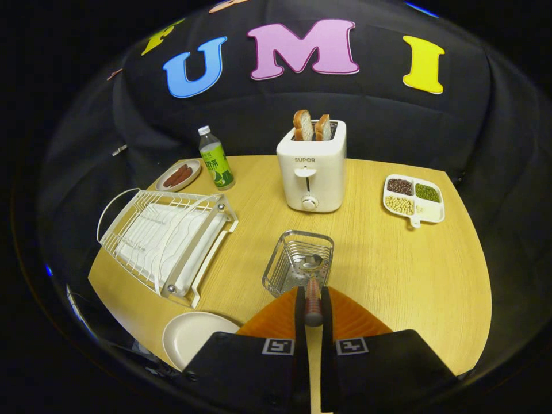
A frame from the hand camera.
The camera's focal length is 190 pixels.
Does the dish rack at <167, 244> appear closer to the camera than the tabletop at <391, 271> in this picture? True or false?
False
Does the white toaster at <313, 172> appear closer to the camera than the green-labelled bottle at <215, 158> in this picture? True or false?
True
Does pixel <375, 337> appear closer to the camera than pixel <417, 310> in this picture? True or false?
True
